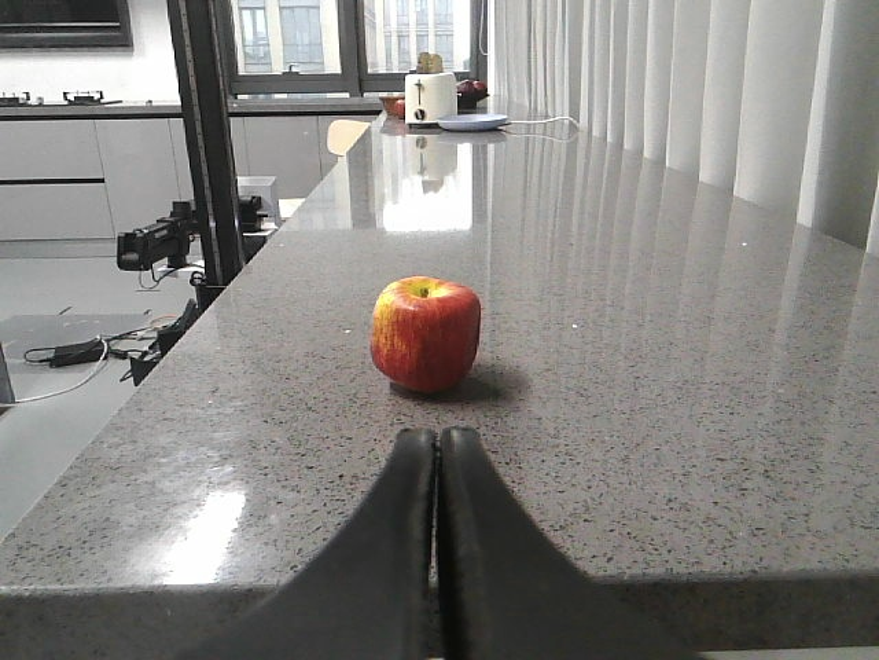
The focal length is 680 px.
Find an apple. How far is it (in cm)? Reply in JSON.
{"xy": [425, 334], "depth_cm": 40.7}
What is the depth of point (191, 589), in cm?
27.8
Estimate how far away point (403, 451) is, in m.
0.11
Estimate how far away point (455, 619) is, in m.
0.09
